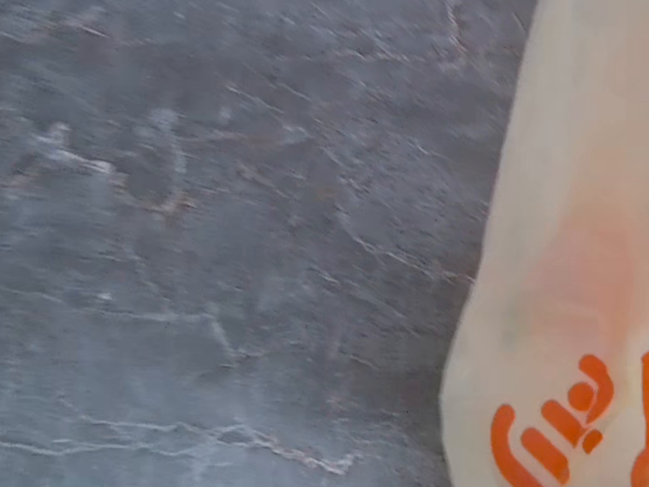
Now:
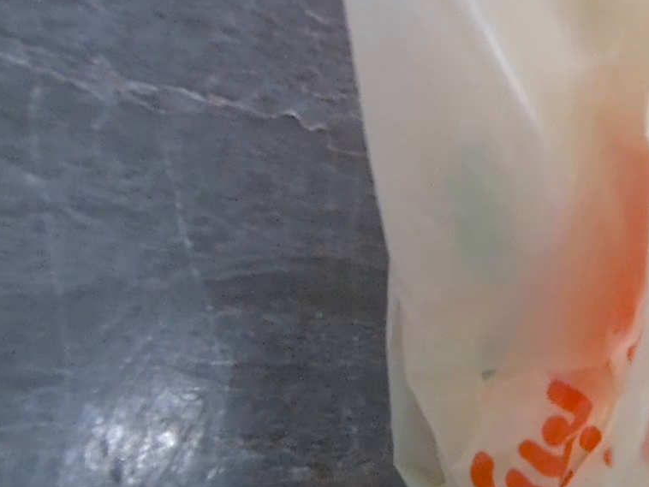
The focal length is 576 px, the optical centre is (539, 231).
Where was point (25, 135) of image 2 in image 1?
[404, 300]
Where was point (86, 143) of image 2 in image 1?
[427, 305]
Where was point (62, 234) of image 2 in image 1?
[410, 347]
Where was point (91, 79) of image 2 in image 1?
[434, 276]
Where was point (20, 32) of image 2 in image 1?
[410, 254]
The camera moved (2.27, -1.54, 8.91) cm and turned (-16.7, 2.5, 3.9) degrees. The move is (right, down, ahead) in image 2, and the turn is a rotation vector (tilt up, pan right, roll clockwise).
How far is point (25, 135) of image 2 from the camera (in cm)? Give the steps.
In image 1: (404, 300)
Lens distortion: small
Without the rotation = (404, 300) rotated by (16.7, -2.5, -3.9) degrees = (376, 141)
Parallax in x = 376 - 25 = 351 px
Pixels from centre = 376 - 539 = -163 px
Depth = (focal length * move right - pixels from centre * move ahead) / parallax = (576 * 2.27 - (-163) * 8.91) / 351 = (1307.52 - (-1452.33)) / 351 = 2759.85 / 351 = 7.9 cm
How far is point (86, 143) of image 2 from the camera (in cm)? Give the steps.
In image 1: (427, 305)
Lens distortion: small
Without the rotation = (427, 305) rotated by (16.7, -2.5, -3.9) degrees = (400, 144)
Parallax in x = 400 - 86 = 314 px
Pixels from centre = 400 - 539 = -139 px
Depth = (focal length * move right - pixels from centre * move ahead) / parallax = (576 * 2.27 - (-139) * 8.91) / 314 = (1307.52 - (-1238.49)) / 314 = 2546.01 / 314 = 8.1 cm
